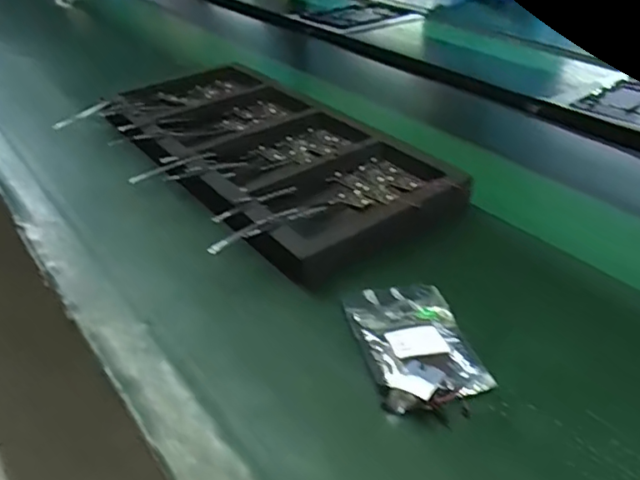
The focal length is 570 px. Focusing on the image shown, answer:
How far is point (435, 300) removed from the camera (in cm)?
47.2

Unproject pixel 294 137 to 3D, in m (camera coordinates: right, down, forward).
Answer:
(-0.033, -0.133, 0.733)

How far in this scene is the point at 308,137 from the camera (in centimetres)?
72.8

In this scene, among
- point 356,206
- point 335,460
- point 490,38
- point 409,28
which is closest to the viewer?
point 335,460

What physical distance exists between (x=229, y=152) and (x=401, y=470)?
1.470 ft

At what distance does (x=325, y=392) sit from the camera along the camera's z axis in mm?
394

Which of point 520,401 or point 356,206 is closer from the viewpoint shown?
point 520,401

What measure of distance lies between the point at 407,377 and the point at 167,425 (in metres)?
0.163

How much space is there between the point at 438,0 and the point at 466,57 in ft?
0.719

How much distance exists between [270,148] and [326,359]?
1.221ft

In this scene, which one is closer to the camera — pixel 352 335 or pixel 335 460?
pixel 335 460

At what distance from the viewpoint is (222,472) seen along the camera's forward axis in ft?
1.129

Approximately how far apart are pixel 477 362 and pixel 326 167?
0.293 metres

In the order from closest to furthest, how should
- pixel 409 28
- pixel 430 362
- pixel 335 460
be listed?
1. pixel 335 460
2. pixel 430 362
3. pixel 409 28

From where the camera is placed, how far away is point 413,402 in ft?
1.248

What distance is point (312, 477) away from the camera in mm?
347

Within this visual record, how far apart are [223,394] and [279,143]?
0.405 meters

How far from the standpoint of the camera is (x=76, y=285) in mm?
524

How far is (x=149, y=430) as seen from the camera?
367mm

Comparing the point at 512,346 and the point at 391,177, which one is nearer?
the point at 512,346

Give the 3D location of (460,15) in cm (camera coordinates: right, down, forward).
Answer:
(44.8, -71.6, 180.8)

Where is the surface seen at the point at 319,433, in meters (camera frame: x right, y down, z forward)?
(0.000, 0.127, 0.373)

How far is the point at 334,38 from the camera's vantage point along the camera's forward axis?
141.7cm
